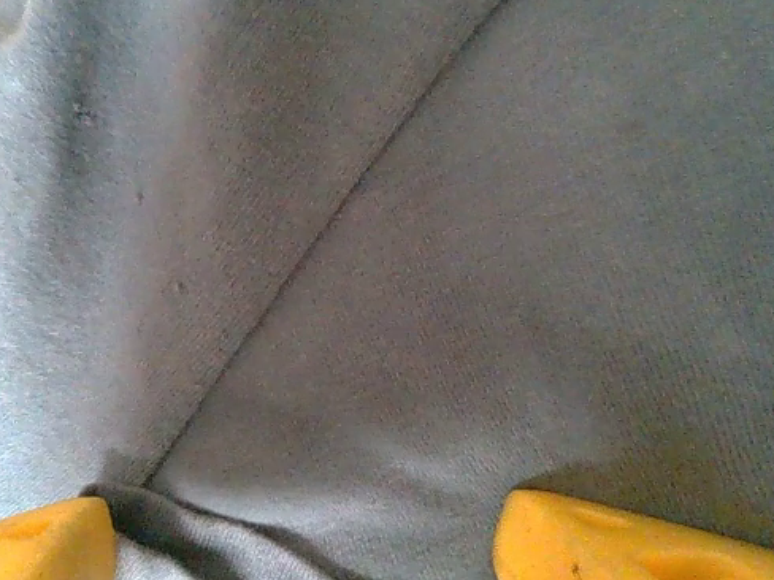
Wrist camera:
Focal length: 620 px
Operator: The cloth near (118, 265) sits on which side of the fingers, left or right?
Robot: left
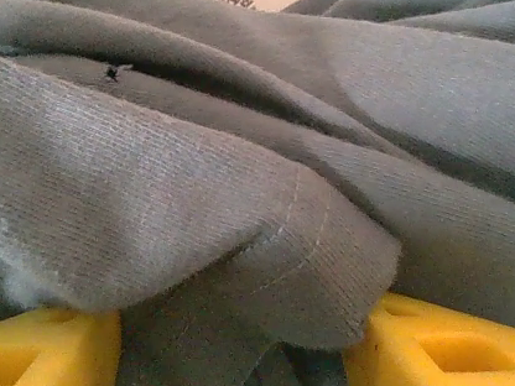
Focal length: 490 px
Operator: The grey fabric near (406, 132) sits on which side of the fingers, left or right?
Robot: right
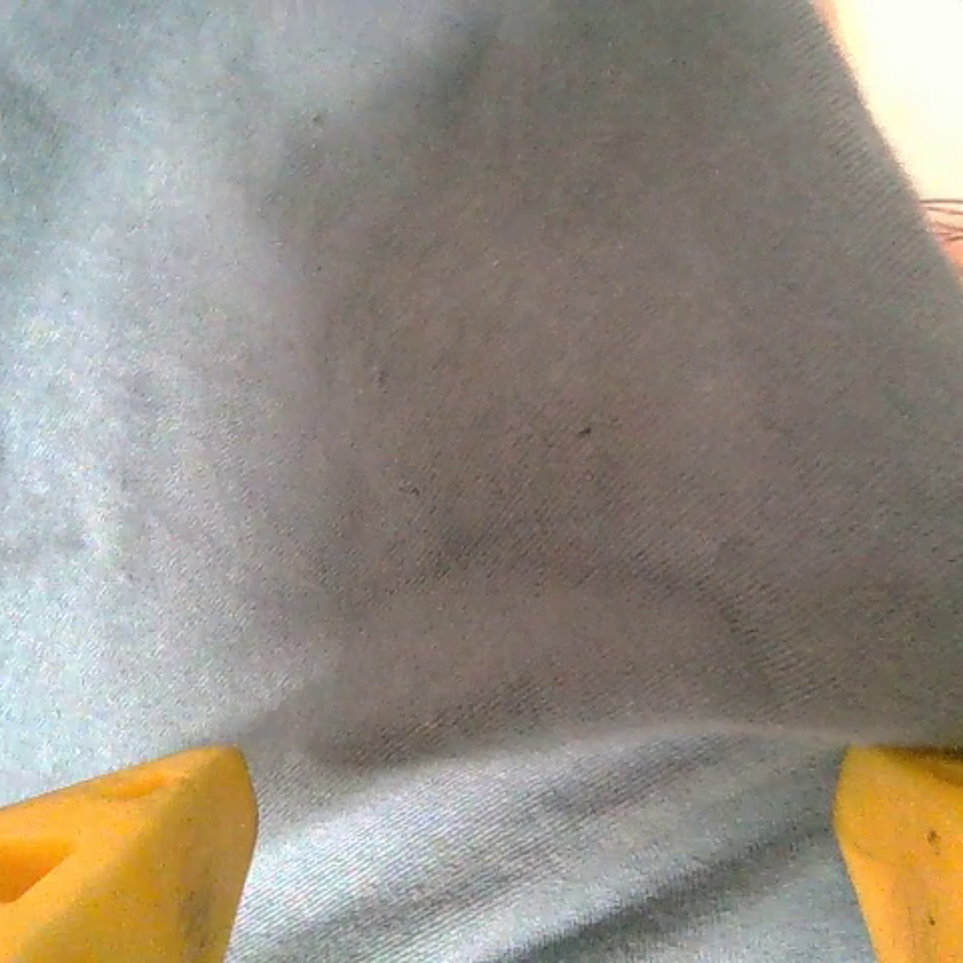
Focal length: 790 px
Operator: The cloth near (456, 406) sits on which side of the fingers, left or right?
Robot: left
